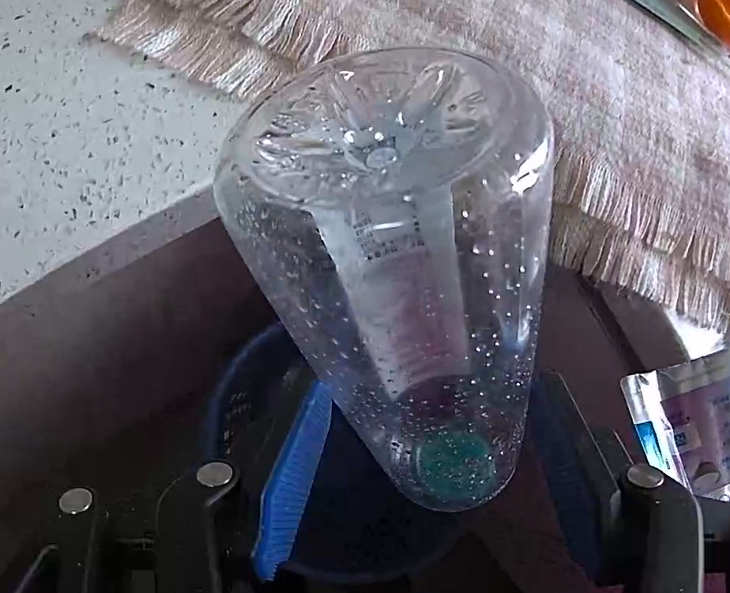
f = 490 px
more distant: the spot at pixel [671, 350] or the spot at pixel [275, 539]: The spot at pixel [671, 350].
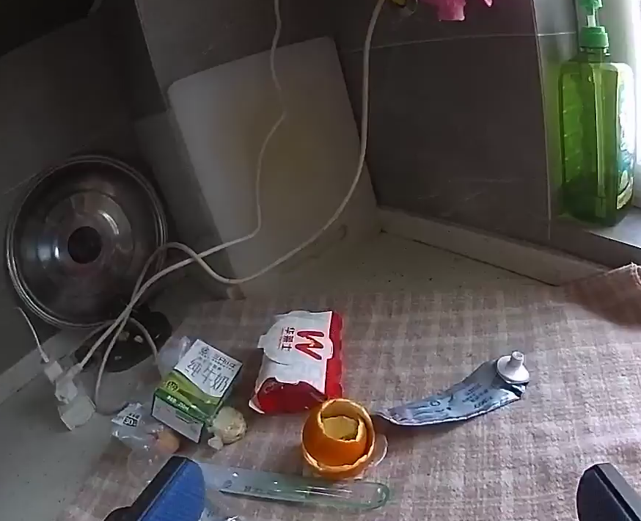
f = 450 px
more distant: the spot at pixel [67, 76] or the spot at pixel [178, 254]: The spot at pixel [178, 254].
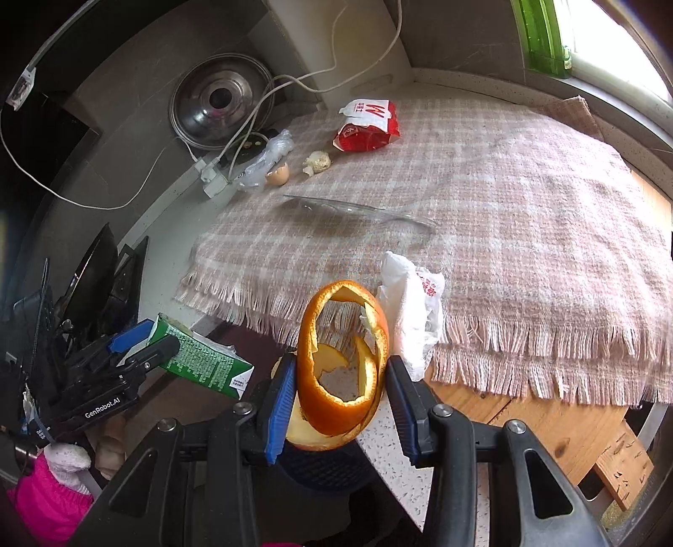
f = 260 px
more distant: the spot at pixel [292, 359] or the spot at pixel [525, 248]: The spot at pixel [525, 248].
